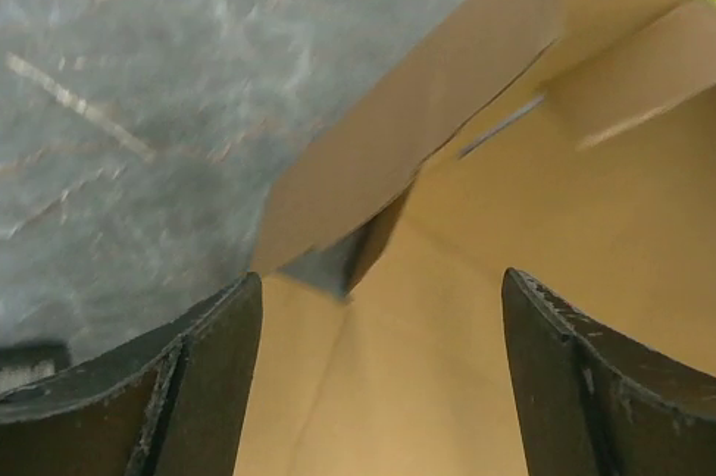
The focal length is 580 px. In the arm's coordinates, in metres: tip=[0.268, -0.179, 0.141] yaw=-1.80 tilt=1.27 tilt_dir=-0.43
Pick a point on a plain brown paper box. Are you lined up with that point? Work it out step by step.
Plain brown paper box: pixel (671, 190)
Going straight down, the gripper lands at: (224, 340)
Gap right in the picture: about 0.151 m
Gap up in the picture: about 0.061 m
Picture right, in the arm's axes = (cos(yaw), sin(yaw)) = (cos(-1.80), sin(-1.80)) = (-0.227, -0.974)
Picture up, in the arm's axes = (-sin(yaw), cos(yaw)) = (0.974, -0.227)
Move = gap right * picture right + gap up * picture up = 0.151 * (-0.227, -0.974) + 0.061 * (0.974, -0.227) = (0.025, -0.161) m
Goal = tip + move = (0.268, -0.179) + (0.025, -0.161) = (0.293, -0.340) m
Distance to move = sqrt(0.025^2 + (-0.161)^2) = 0.163 m
Lined up (within 0.02 m)? 0.163 >= 0.02, so no
